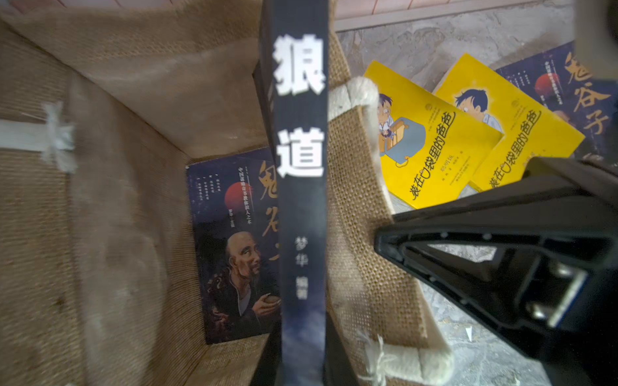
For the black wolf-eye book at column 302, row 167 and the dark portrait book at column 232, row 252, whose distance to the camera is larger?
The dark portrait book.
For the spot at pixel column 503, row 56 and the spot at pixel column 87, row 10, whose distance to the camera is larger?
The spot at pixel column 503, row 56.
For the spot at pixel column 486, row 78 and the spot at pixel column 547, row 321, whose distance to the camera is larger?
The spot at pixel column 486, row 78.
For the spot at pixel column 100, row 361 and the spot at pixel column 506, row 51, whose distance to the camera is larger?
The spot at pixel column 506, row 51.
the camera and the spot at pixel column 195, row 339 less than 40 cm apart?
Yes.
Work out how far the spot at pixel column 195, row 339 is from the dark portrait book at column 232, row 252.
9.2 cm.
